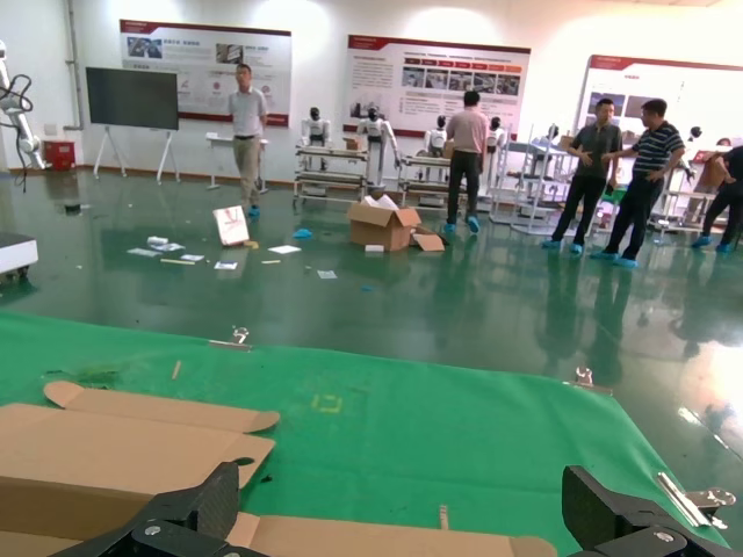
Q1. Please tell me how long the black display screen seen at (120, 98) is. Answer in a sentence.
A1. At full length, the black display screen seen at (120, 98) measures close to 1.224 m.

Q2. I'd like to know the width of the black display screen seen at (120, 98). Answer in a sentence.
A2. The width across the black display screen seen at (120, 98) works out to 0.732 m.

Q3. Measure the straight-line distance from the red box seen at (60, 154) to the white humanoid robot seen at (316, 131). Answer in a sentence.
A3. The straight-line distance between the red box seen at (60, 154) and the white humanoid robot seen at (316, 131) is 3.594 m.

